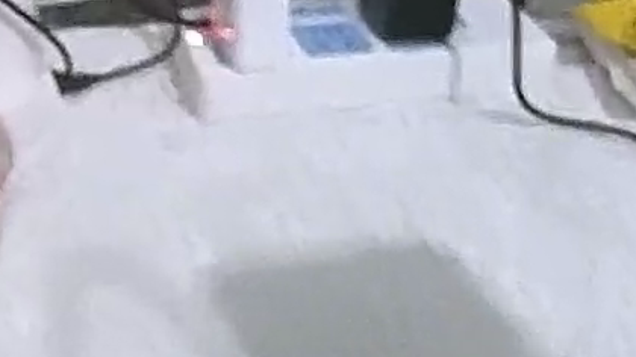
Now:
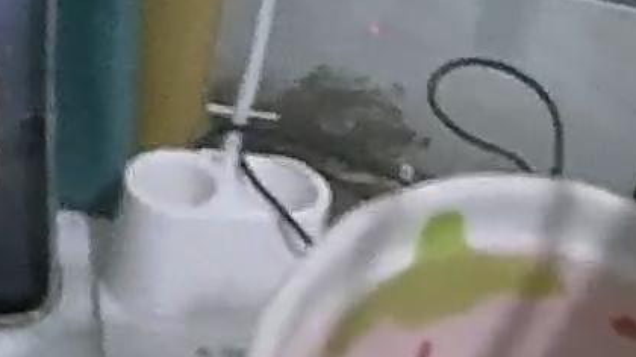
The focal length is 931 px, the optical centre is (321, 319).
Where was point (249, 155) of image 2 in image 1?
out of view
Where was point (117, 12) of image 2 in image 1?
out of view
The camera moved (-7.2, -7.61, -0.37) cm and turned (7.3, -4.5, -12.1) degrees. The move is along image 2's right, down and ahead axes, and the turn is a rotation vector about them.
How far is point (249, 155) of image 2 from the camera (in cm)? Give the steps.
In image 1: out of view, so can't triangulate
Depth by eye ≈ 41.7 cm
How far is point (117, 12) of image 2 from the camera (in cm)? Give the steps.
In image 1: out of view, so can't triangulate
Depth by eye ≈ 38.2 cm
